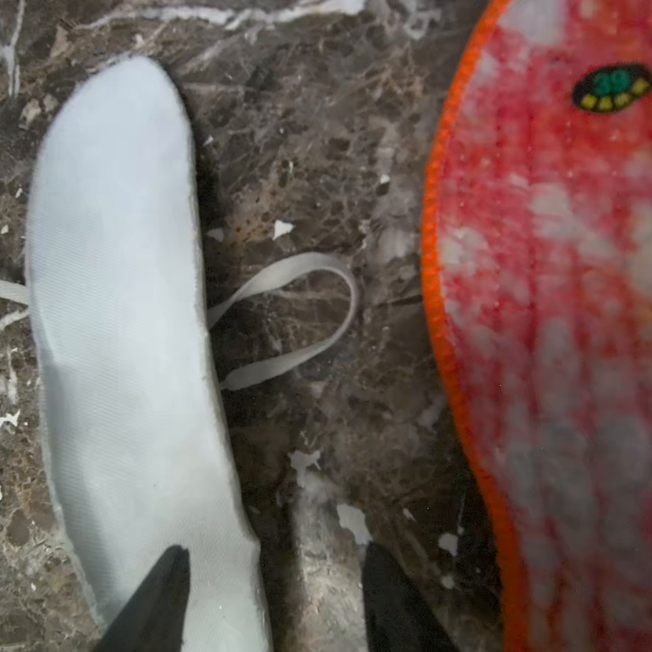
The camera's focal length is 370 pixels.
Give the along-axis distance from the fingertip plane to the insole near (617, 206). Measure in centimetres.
3.3 cm

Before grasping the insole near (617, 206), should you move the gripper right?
yes

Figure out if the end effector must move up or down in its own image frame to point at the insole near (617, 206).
up

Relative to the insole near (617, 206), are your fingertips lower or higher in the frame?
lower

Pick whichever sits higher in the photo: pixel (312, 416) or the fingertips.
pixel (312, 416)

